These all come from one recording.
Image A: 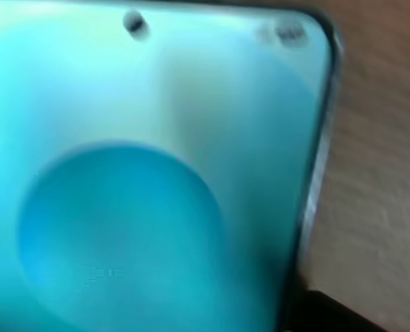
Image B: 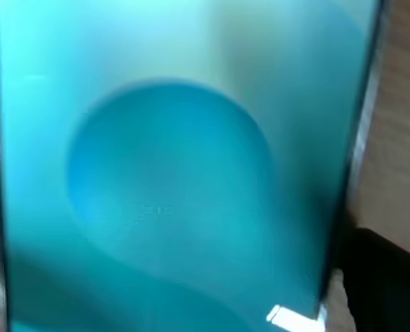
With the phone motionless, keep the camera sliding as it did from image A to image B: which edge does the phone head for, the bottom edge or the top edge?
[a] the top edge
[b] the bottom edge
[a] the top edge
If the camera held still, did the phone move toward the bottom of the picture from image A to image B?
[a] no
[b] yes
[a] no
